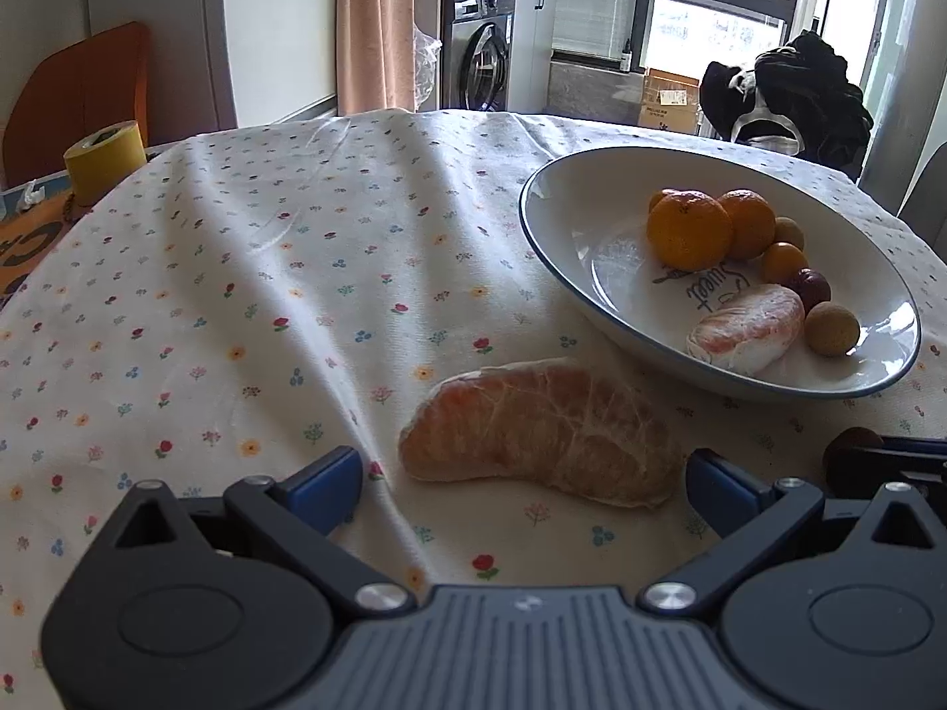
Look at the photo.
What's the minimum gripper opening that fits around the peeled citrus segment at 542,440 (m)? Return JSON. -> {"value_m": 0.042}
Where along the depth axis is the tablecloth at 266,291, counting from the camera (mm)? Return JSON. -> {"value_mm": 200}
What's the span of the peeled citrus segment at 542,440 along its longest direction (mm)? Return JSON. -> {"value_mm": 86}
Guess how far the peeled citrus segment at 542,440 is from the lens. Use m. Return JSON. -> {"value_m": 0.154}
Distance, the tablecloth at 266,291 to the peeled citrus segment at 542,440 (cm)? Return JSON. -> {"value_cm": 14.0}
